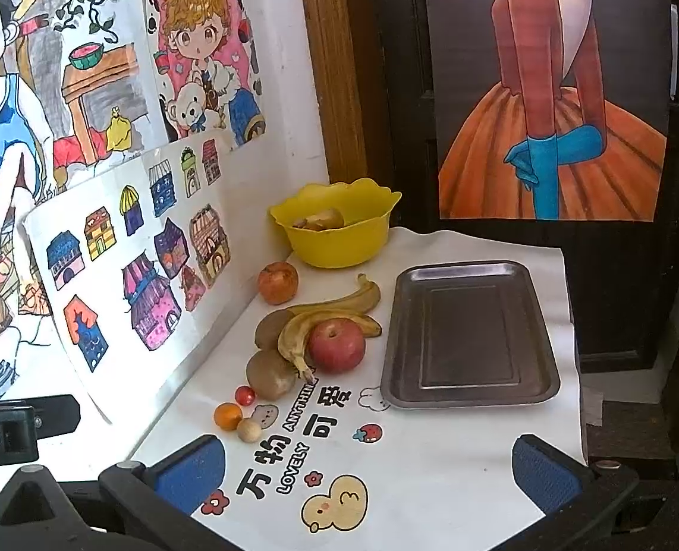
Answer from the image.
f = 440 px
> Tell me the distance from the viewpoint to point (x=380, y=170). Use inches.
Somewhere near 35.6 inches.
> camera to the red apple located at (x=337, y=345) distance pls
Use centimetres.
Around 50.6 centimetres.
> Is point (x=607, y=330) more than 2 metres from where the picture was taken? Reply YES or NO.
NO
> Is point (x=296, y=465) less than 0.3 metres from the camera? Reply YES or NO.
NO
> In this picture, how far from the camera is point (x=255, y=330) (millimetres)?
Roughly 632 millimetres from the viewpoint.
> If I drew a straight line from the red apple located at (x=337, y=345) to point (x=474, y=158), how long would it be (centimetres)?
Estimated: 66.8 centimetres.
